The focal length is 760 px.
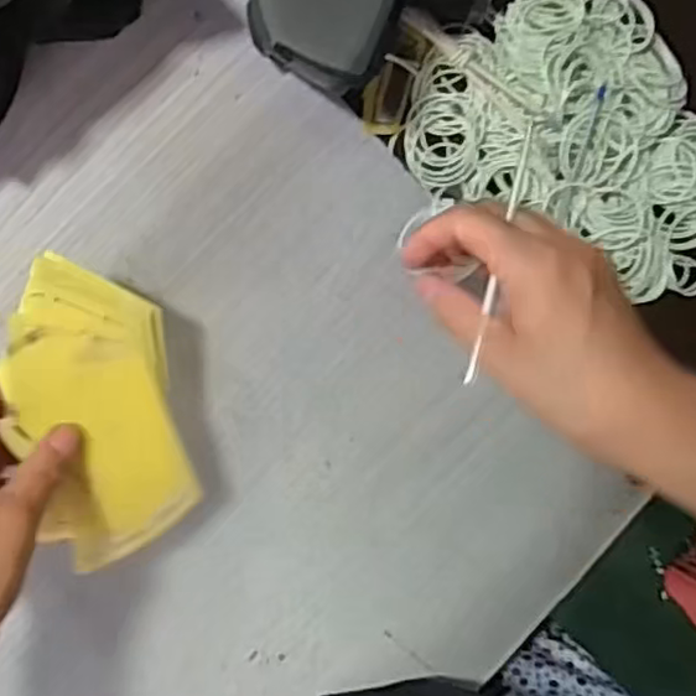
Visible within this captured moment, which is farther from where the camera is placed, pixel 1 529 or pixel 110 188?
pixel 110 188

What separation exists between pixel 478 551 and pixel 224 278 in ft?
0.791

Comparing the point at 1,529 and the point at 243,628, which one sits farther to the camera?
the point at 243,628

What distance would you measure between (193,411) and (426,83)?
0.247 meters

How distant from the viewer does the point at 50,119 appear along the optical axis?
0.405 meters

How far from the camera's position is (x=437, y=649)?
0.525 meters

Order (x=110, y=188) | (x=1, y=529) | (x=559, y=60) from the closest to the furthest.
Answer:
(x=1, y=529), (x=110, y=188), (x=559, y=60)

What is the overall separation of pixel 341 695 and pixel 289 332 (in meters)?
0.233

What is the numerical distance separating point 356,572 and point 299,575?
3.7cm

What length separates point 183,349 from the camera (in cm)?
45.1

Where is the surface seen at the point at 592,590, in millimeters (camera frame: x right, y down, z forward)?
(455, 460, 1656)

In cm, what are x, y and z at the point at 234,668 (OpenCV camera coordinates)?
(-7.5, 19.7, 49.1)

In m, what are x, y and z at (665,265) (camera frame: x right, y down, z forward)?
(0.200, -0.057, 0.534)

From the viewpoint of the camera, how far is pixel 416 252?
0.385 metres

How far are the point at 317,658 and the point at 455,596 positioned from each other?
0.315 feet

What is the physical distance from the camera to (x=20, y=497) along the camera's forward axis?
0.335m

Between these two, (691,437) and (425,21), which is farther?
(425,21)

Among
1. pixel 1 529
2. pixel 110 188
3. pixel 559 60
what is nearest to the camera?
pixel 1 529

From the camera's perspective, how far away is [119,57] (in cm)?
41.3

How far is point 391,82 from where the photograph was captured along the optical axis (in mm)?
461

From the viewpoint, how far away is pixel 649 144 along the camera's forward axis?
508mm

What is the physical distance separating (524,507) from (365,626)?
126 millimetres

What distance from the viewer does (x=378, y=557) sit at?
1.675 feet
